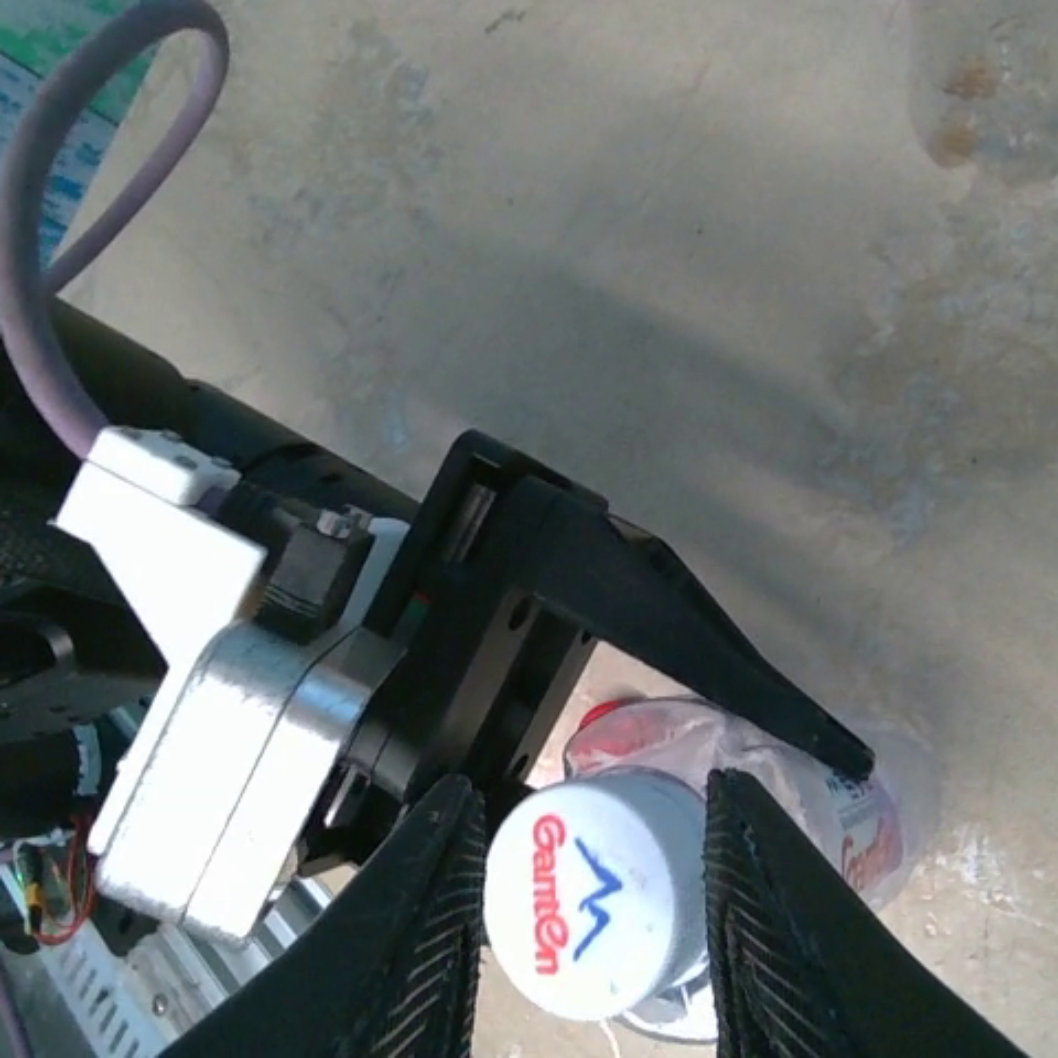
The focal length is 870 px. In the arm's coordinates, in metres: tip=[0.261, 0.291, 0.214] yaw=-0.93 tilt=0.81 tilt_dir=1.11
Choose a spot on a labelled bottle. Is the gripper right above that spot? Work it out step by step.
Labelled bottle: pixel (594, 880)
Spot straight below the gripper: (686, 796)
Error right in the image ≈ -0.012 m
Error up in the image ≈ -0.011 m
Image right, in the arm's axes = (cos(yaw), sin(yaw)) = (cos(-0.93), sin(-0.93)) = (0.598, -0.802)
Image up, in the arm's axes = (-sin(yaw), cos(yaw)) = (0.802, 0.598)
Move = error right · image right + error up · image up = -0.012 · (0.598, -0.802) + (-0.011) · (0.802, 0.598) = (-0.016, 0.003) m
Target = tip + move = (0.261, 0.291) + (-0.016, 0.003) = (0.245, 0.294) m
Length of the move = √((-0.016)² + 0.003²) = 0.016 m
Lined up (within 0.02 m)? 0.016 < 0.02, so yes
